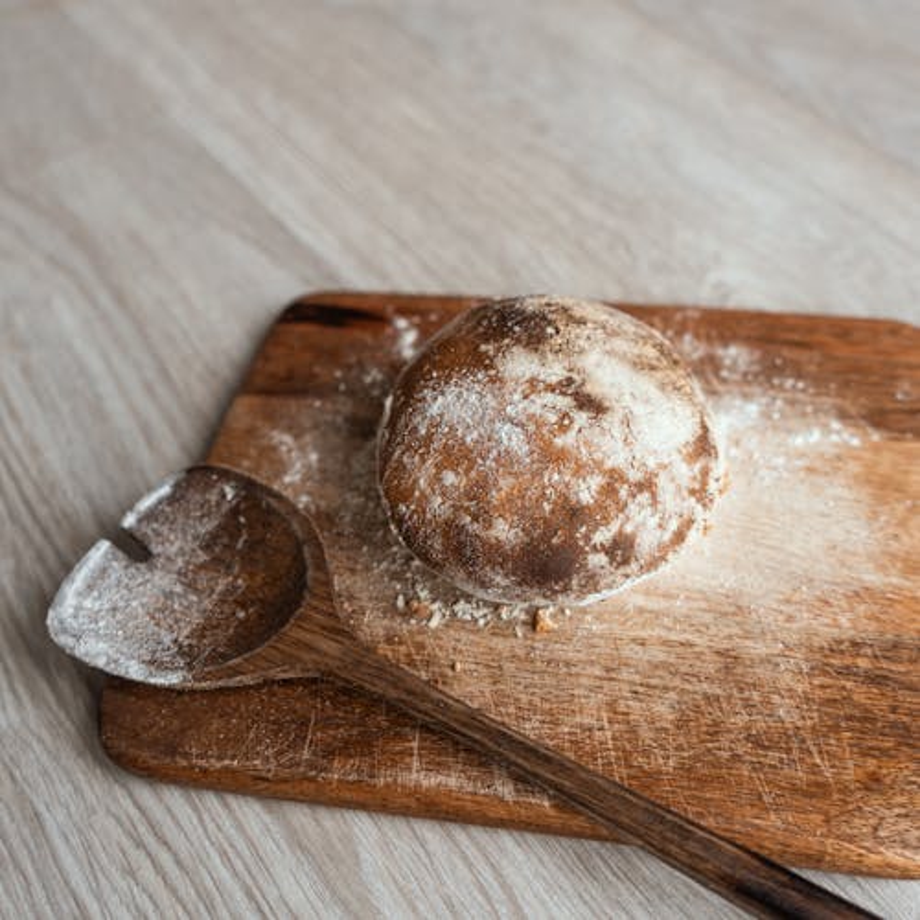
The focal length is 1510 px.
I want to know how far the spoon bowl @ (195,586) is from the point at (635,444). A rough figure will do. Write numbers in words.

Thirteen centimetres.

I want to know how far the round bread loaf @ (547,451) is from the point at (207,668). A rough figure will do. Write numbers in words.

Eleven centimetres.

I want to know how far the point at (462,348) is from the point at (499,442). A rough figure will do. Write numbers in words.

Four centimetres.

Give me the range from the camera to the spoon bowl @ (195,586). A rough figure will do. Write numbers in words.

Forty-four centimetres.

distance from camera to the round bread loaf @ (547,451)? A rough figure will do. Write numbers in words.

Forty-two centimetres.

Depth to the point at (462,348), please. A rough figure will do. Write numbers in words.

Forty-five centimetres.

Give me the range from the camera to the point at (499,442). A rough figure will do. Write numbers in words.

Forty-two centimetres.

